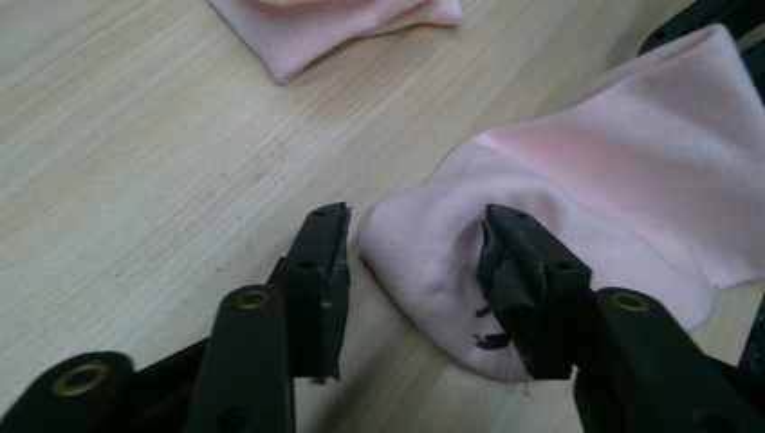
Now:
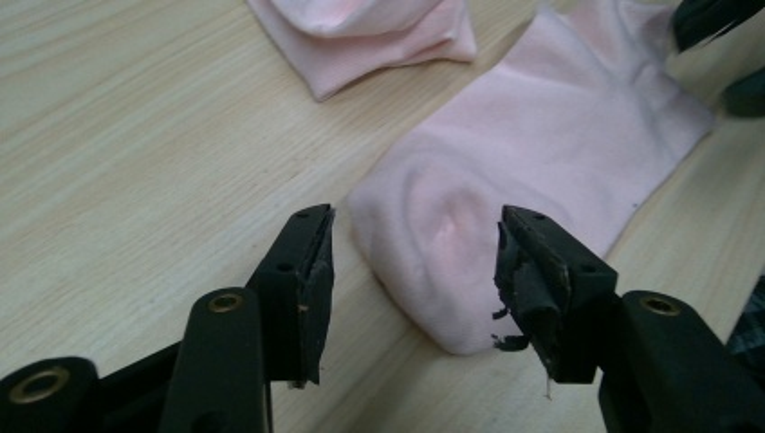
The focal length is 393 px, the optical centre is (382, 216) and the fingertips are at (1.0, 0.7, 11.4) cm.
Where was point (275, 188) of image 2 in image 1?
[237, 196]
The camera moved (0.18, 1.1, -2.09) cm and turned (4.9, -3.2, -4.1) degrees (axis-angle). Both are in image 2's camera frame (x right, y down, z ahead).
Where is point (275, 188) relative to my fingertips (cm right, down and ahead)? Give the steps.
Same point in image 1: (237, 196)
Lens distortion: small
With the camera's turn undone = (237, 196) rotated by (-4.9, 3.2, 4.1) degrees = (262, 220)
Parallax in y = 220 - 188 = 32 px
Pixels from centre = 220 - 216 = 4 px
Depth = (focal length × move down - pixels from centre × move ahead) / parallax = (393 × 1.1 - 4 × (-2.09)) / 32 = (432.3 - (-8.36)) / 32 = 440.66 / 32 = 13.8 cm
Right of the camera = (x - centre x) × depth / focal length = (275 - 382) × 13.8 / 393 = -3.8 cm
Down from the camera = (y - centre y) × depth / focal length = (188 - 216) × 13.8 / 393 = -1.0 cm
From the fingertips = (right, down, depth) - fingertips = (-3.8, -1.0, 13.8) - (1.0, 0.7, 11.4) = (-4.8, -1.7, 2.4) cm
Between the fingers? no
